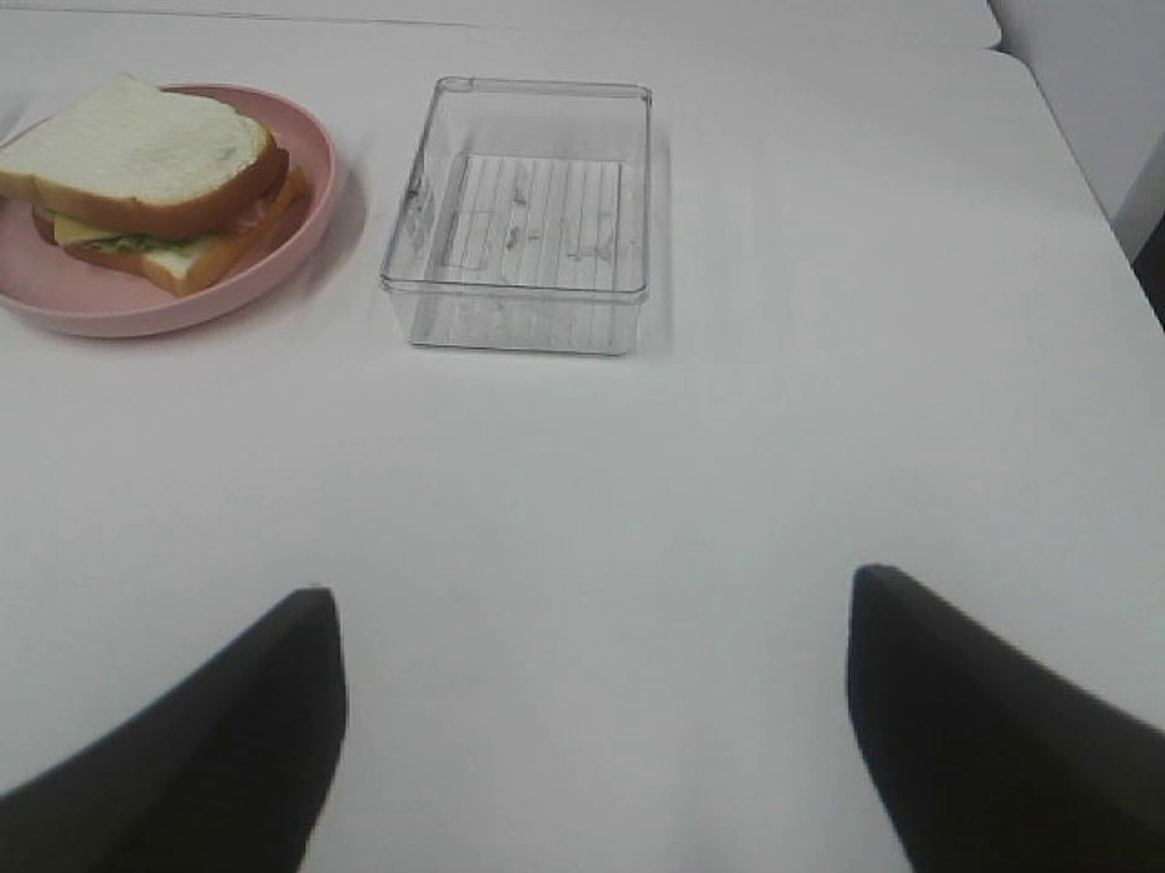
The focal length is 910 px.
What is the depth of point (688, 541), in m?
0.405
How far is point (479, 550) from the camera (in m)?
0.401
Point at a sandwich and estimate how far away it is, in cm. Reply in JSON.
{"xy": [151, 182], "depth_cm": 47.9}
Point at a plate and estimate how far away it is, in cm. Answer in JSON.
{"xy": [66, 295], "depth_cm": 49.4}
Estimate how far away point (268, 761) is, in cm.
9.4
